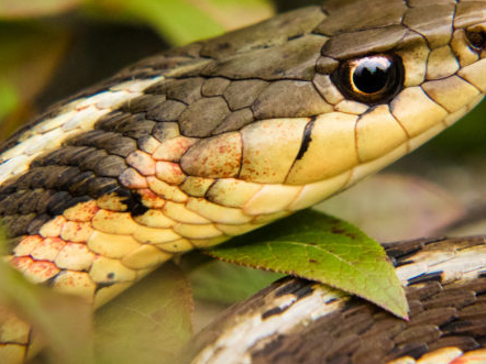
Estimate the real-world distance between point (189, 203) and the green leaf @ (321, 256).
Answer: about 0.3 inches
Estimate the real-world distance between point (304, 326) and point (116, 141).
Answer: about 0.6 inches
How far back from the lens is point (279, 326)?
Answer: about 2.2 inches
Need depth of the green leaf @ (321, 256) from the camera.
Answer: about 2.3 inches
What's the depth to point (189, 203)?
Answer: about 2.4 inches
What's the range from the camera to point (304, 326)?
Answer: about 2.2 inches
